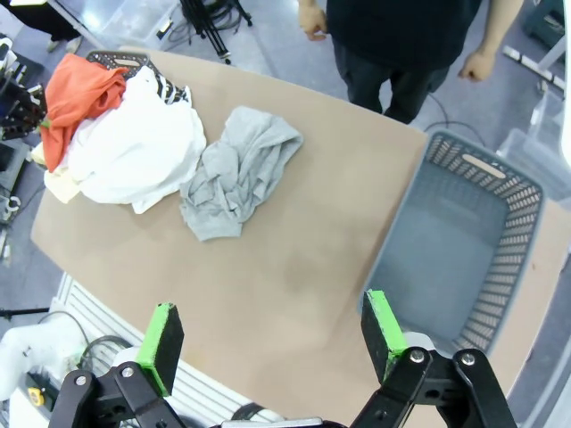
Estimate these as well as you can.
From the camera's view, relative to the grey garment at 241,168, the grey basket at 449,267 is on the right.
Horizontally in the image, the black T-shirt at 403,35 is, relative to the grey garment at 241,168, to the right.
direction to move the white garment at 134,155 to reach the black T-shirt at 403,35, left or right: right
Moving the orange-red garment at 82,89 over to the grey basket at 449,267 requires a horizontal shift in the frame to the right.
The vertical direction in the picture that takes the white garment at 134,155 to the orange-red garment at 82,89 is up.
